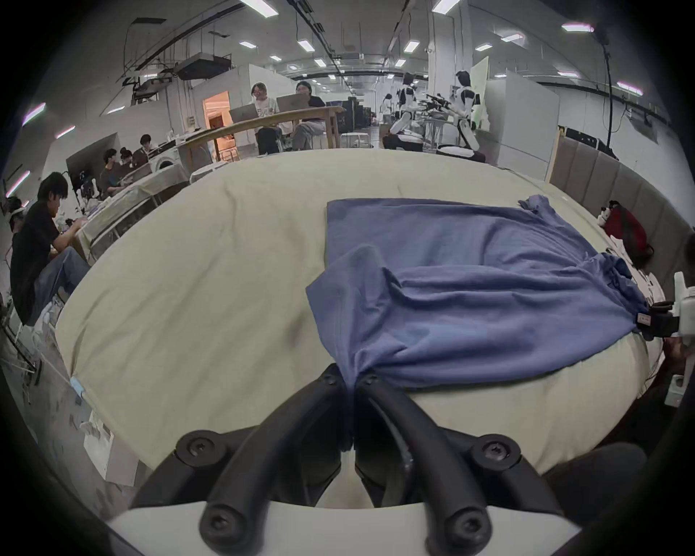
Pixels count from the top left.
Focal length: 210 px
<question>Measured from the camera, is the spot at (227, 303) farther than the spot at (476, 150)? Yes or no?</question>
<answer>No.</answer>
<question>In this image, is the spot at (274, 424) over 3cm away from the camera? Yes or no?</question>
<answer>Yes.</answer>
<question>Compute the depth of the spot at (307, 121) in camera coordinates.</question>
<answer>Depth: 195.8cm.</answer>
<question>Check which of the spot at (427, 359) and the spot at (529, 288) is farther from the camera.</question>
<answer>I think the spot at (529, 288).</answer>
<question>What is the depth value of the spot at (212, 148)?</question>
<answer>I'd estimate 195.5cm.</answer>
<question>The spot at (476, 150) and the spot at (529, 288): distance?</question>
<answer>My estimate is 318.3cm.</answer>
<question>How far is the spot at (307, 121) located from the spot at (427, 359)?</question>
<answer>Estimated: 270.9cm.</answer>
